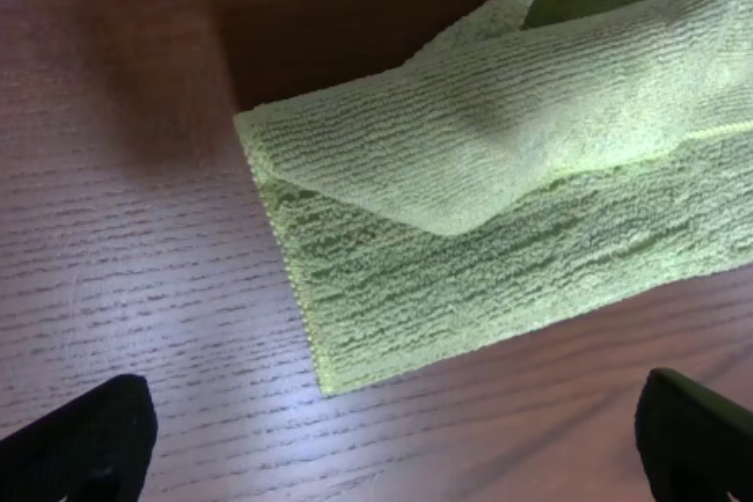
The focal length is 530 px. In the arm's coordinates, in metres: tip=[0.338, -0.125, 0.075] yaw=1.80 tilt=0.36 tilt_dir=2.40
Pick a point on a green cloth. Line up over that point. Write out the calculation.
Green cloth: at (633, 134)
Going straight down, the gripper lands at: (315, 267)
Gap right in the image ≈ 0.105 m
Gap up in the image ≈ 0.038 m
Image right, in the arm's axes = (cos(yaw), sin(yaw)) = (cos(1.80), sin(1.80)) = (-0.227, 0.974)
Image up, in the arm's axes = (-sin(yaw), cos(yaw)) = (-0.974, -0.227)
Move = gap right * image right + gap up * image up = 0.105 * (-0.227, 0.974) + 0.038 * (-0.974, -0.227) = (-0.061, 0.094) m
Goal = tip + move = (0.338, -0.125) + (-0.061, 0.094) = (0.277, -0.031) m
Length of the move = sqrt((-0.061)^2 + 0.094^2) = 0.112 m
Lined up before moving (within 0.02 m)? 0.112 >= 0.02, so no
